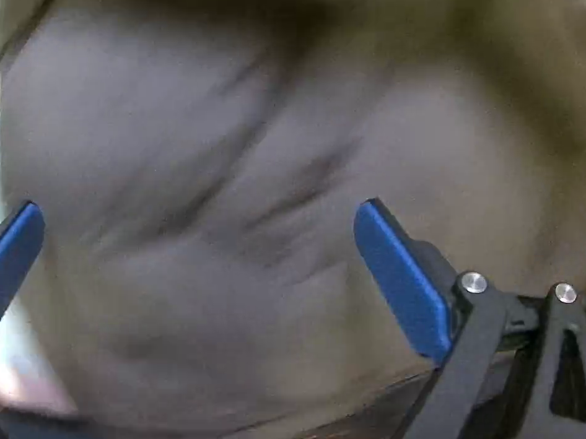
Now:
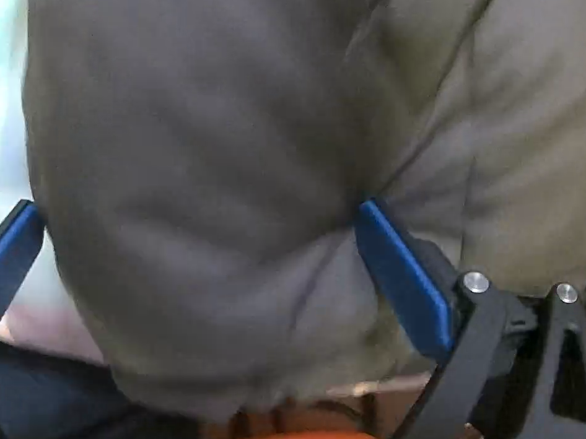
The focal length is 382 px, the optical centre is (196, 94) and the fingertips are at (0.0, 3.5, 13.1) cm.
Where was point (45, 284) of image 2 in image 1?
[31, 350]
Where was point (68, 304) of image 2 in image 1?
[49, 367]
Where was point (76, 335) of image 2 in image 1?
[59, 391]
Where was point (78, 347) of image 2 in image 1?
[62, 401]
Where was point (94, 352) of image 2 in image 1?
[72, 404]
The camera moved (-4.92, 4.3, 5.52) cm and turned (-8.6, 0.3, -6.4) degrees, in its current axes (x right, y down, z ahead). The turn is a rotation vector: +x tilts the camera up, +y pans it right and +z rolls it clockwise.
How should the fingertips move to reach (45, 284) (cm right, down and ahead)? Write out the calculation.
Match in image 1: (31, 350)
Lens distortion: too large to triangulate
Depth ≈ 13.8 cm
Right of the camera ≈ -6.4 cm
Down from the camera ≈ 8.0 cm
From the fingertips = (right, down, depth) - fingertips = (-6.4, 8.0, 13.8) - (0.0, 3.5, 13.1) = (-6.4, 4.5, 0.7) cm
Between the fingers? no
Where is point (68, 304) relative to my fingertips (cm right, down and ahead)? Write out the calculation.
Match in image 1: (49, 367)
Lens distortion: too large to triangulate
Depth ≈ 14.0 cm
Right of the camera ≈ -5.6 cm
Down from the camera ≈ 9.1 cm
From the fingertips = (right, down, depth) - fingertips = (-5.6, 9.1, 14.0) - (0.0, 3.5, 13.1) = (-5.6, 5.6, 0.9) cm
Between the fingers? no
